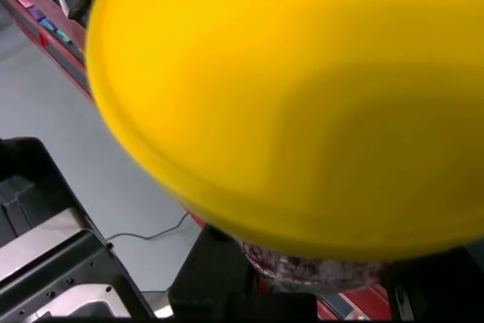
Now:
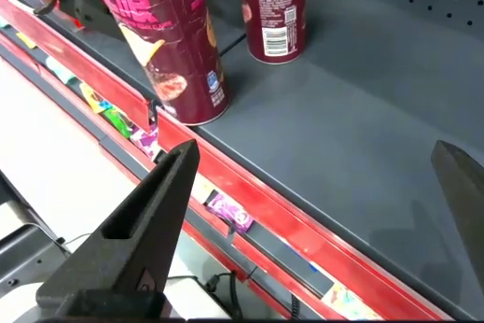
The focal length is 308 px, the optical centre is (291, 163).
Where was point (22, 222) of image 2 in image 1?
[79, 228]
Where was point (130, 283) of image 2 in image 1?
on the gripper
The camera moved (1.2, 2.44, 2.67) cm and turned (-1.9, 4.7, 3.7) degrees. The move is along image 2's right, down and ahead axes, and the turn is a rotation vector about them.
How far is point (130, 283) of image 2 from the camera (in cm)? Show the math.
Same point in image 1: it moves with the camera, so can't triangulate
Depth by eye ≈ 7.1 cm
